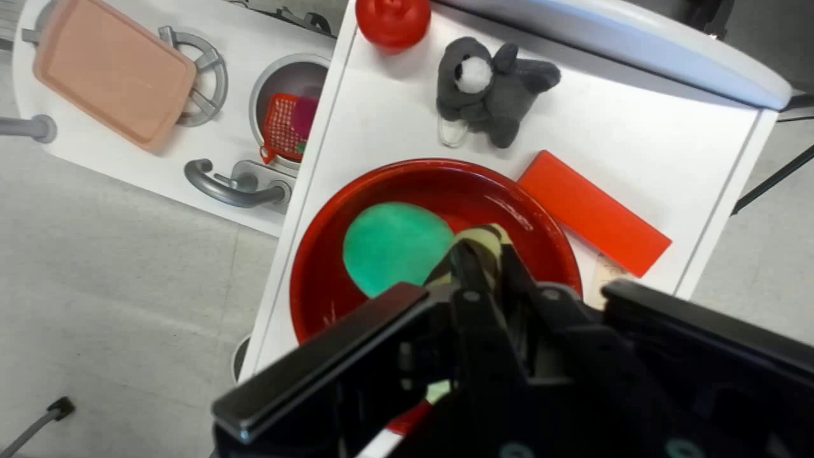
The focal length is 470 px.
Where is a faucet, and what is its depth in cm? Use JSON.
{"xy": [236, 193], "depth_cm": 55.2}
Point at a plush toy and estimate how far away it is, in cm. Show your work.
Position in the image: (490, 86)
Opposite edges: (441, 60), (530, 108)
Size in the image = √((530 − 441)² + (108 − 60)²) = 101 px
Actual size ≈ 5.6 cm
Depth = focal length × actual size / size in the image = 470 × 5.6 / 101 = 26.1 cm
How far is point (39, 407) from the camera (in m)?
1.35
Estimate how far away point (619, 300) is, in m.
0.12
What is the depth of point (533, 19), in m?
0.26
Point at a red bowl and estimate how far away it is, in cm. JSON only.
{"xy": [456, 188], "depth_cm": 26.8}
